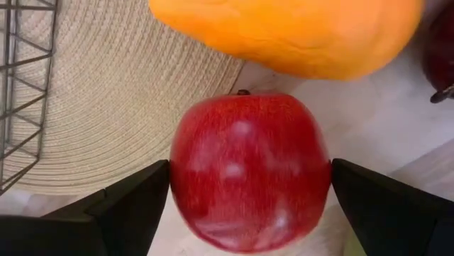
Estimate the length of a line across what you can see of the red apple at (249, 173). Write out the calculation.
True span ≈ 6.9 cm
Endpoints: (170, 175), (330, 172)
Span in the image = √((330 − 170)² + (175 − 172)²) = 160 px
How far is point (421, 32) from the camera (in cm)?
12.4
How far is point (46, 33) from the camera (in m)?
0.14
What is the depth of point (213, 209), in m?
0.09
